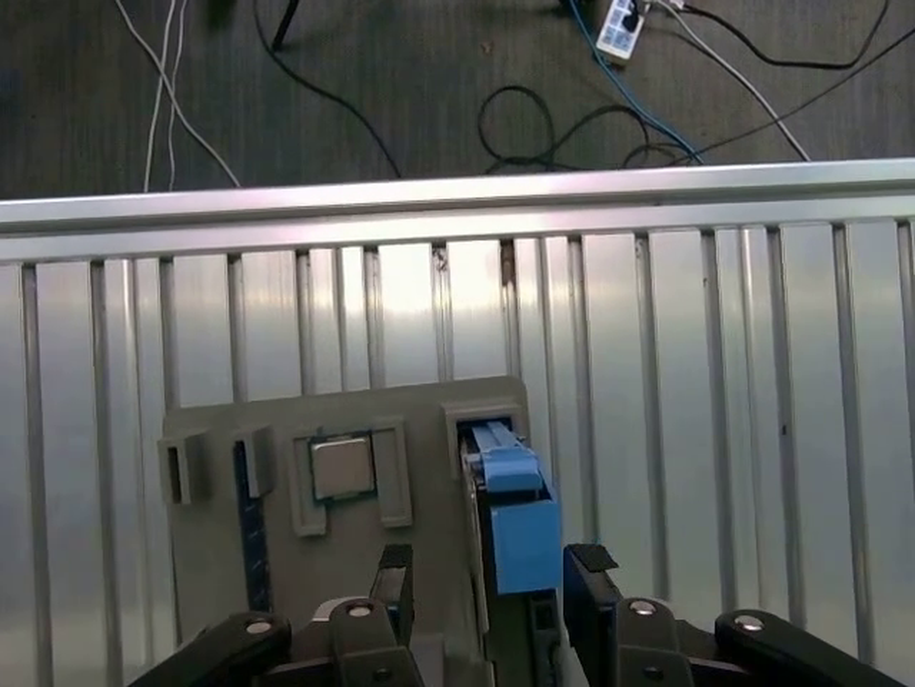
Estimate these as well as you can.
Input: In the picture, is the processor chip further left or further right than the disk?
Output: Left
Input: Does the processor chip have a width below 3 in? Yes or no?
Output: Yes
Input: Is the thin blue strip a place that the disk reaches by moving closer to the camera or farther from the camera?
Output: Farther
Input: If the holder at pixel <259, 461> were picked up and set down at the disk, which way would it have moved across the image: left or right?
Output: Right
Input: Does moving the disk to where the holder at pixel <259, 461> is mean moving it farther from the camera or closer to the camera?
Output: Farther
Input: In camera depth, does carrying the processor chip to the disk take it farther from the lens or closer to the lens?
Output: Closer
Input: The thin blue strip doesn't move. Which way, right or left, does the disk need to travel in the image to reach it?
Output: Left
